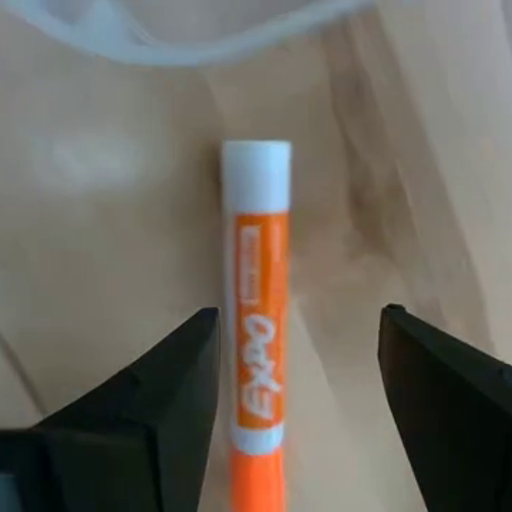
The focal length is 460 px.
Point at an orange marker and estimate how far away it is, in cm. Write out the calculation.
Pixel: (255, 158)
Endpoints: (229, 326), (285, 326)
Size in pixels = 285 - 229 = 56 px
Physical size ≈ 1.6 cm
Depth = focal length × physical size / size in pixels = 460 × 1.6 / 56 = 13.1 cm
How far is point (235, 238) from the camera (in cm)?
12.5
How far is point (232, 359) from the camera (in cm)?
13.3
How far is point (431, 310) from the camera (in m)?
0.156
